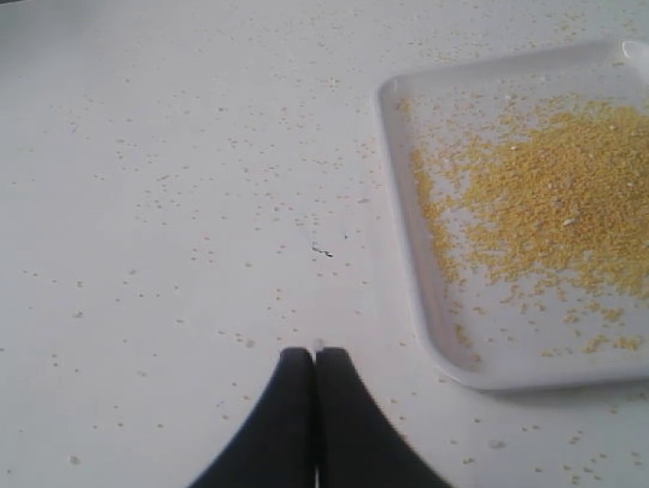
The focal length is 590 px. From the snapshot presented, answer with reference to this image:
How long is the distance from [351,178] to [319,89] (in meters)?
0.112

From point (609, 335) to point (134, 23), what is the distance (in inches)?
20.29

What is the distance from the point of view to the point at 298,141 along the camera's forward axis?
406 millimetres

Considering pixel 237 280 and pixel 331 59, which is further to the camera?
pixel 331 59

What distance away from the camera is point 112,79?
0.508m

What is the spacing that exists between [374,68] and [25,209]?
27.2cm

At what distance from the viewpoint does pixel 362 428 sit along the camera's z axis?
0.283 ft

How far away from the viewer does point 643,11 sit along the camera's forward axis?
0.464 meters

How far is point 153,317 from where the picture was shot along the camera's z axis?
31.2 cm

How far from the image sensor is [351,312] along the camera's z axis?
296mm

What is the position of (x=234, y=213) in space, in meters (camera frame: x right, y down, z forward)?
(-0.055, -0.019, 0.362)

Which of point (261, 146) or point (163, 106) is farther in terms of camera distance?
point (163, 106)

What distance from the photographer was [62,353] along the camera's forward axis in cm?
30.3

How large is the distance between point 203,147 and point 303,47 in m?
0.147

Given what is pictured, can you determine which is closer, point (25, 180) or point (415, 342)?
point (415, 342)

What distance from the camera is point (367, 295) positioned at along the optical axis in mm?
303

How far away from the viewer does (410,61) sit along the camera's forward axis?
46.1 cm

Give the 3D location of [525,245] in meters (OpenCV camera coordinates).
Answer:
(0.102, 0.001, 0.307)

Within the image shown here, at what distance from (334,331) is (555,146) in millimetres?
178

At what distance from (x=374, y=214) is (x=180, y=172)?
0.466ft

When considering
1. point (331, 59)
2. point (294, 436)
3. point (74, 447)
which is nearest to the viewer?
point (294, 436)

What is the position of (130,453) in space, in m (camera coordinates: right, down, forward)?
(-0.084, 0.091, 0.260)

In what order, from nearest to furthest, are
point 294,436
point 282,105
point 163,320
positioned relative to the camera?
1. point 294,436
2. point 163,320
3. point 282,105
